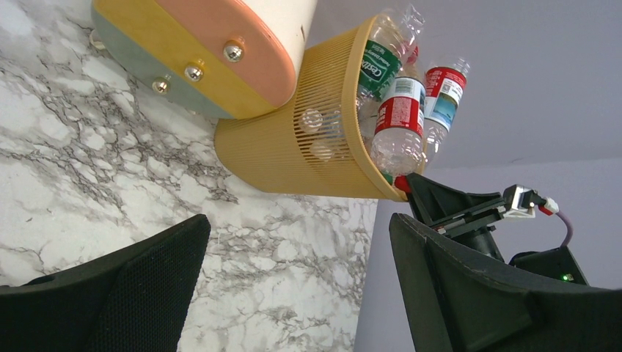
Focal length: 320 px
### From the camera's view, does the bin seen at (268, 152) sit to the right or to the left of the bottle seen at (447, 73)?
Left.

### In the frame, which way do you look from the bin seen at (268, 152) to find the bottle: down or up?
Up.

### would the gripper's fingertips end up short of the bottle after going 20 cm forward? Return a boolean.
True

